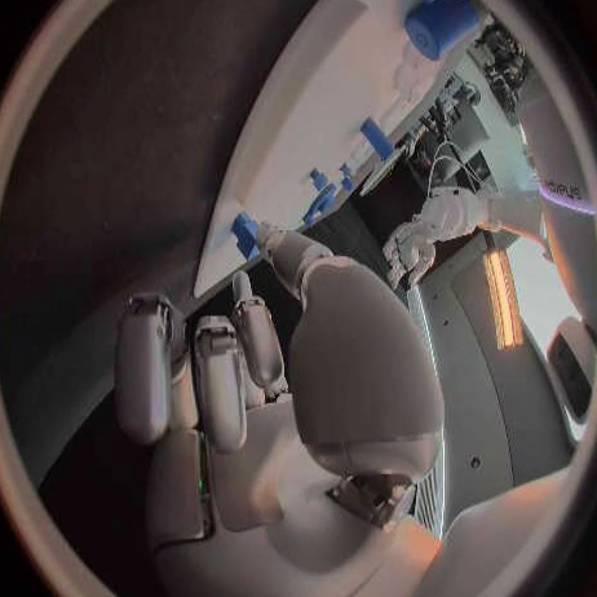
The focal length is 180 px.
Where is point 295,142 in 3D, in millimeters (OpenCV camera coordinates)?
(-1, -71, 85)

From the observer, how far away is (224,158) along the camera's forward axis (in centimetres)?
7.8

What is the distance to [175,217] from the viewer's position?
80mm

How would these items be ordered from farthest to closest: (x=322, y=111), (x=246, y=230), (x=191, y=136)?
1. (x=246, y=230)
2. (x=322, y=111)
3. (x=191, y=136)

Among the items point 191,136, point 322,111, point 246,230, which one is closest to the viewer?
point 191,136

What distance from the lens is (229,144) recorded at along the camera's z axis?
0.073 metres

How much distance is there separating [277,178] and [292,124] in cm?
3.6

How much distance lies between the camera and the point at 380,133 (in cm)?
12.5

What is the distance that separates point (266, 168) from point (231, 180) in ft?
0.070

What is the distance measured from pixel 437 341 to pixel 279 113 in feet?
7.612

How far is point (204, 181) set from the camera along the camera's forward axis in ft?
0.262

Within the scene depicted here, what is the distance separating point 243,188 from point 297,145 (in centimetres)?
3.8

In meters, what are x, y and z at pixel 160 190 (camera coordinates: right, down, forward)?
(-0.063, -0.040, 0.060)

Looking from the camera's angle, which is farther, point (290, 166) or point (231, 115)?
point (290, 166)

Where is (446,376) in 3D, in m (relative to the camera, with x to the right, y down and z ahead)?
(1.449, 0.606, 1.280)

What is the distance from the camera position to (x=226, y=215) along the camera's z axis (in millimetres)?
110

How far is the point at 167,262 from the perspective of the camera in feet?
0.329

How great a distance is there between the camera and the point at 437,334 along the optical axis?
67.43 inches

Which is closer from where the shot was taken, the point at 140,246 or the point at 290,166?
the point at 140,246

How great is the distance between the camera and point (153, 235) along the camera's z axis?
0.240ft

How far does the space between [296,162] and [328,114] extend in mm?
34
